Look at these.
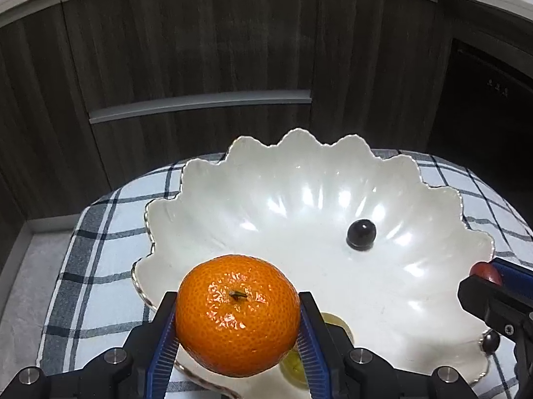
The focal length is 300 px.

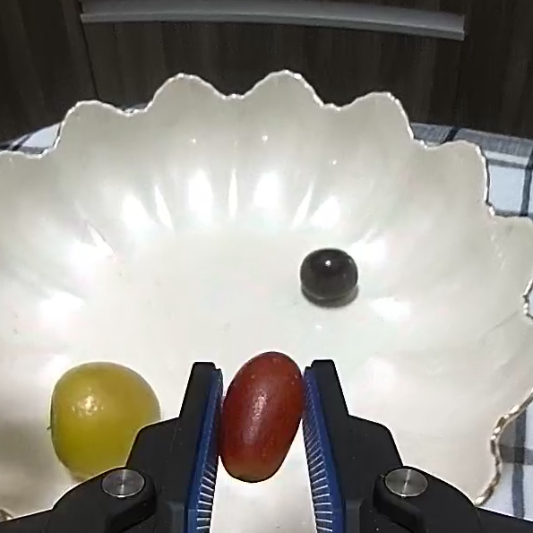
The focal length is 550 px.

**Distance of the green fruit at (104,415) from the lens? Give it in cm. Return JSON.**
{"result_cm": 18.9}

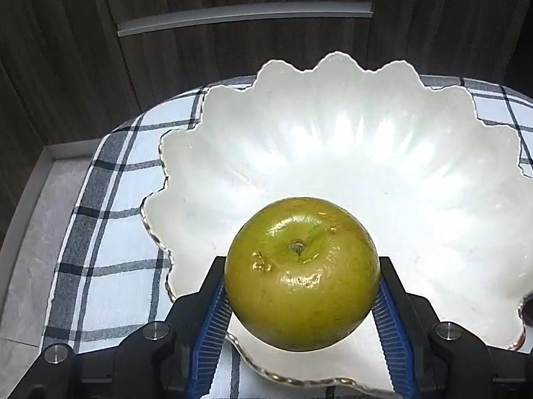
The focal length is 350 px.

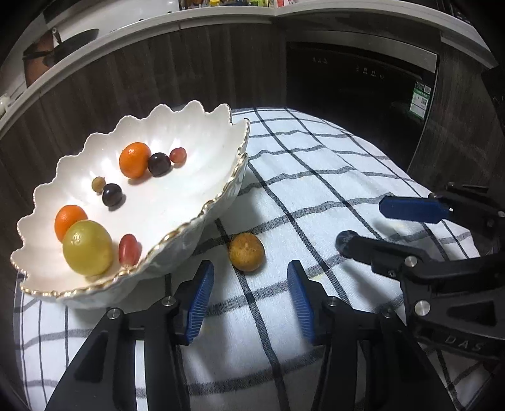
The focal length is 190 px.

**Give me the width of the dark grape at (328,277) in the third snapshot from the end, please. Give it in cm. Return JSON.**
{"result_cm": 2.9}

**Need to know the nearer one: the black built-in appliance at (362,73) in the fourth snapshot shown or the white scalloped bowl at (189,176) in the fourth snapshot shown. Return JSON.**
{"result": "white scalloped bowl"}

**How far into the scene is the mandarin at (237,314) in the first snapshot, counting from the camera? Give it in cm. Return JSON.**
{"result_cm": 8.9}

